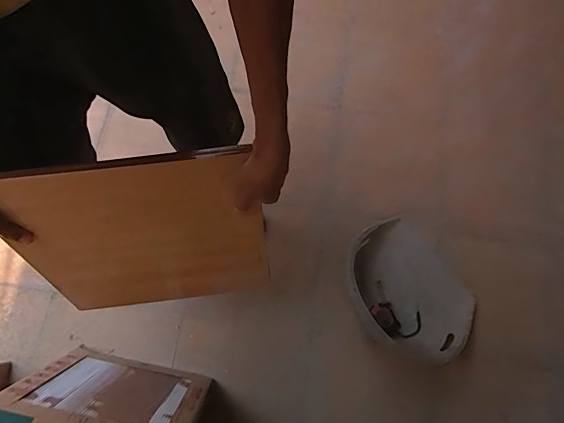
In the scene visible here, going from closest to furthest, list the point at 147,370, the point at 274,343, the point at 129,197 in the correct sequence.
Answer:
the point at 129,197
the point at 147,370
the point at 274,343

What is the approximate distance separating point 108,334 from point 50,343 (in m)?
0.164

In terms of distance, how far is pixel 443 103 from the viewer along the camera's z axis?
155.7cm

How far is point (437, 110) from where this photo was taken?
1547 millimetres

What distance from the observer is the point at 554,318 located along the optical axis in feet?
4.246

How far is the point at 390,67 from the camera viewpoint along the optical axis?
1.620m

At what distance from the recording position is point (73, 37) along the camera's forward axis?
0.533 meters

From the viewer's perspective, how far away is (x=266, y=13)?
0.384m

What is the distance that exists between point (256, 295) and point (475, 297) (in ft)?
2.364

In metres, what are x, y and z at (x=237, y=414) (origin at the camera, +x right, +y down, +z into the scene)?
(-0.124, 0.567, 1.097)

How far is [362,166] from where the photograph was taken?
144.5cm

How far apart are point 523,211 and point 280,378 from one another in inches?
41.25

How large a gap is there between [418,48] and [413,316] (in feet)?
3.770

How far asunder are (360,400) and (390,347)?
0.616 feet

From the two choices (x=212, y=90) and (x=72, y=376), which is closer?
(x=212, y=90)

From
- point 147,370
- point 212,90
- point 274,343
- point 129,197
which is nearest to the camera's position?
point 129,197

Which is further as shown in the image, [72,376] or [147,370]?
[147,370]

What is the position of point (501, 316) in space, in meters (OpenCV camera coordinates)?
(0.710, 0.342, 1.279)

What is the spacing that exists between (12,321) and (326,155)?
1140mm

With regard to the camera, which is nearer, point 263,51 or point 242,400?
point 263,51

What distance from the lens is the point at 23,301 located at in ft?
3.920

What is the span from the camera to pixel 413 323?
4.004 ft

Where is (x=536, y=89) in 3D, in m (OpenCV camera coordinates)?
(1.077, -0.516, 1.673)
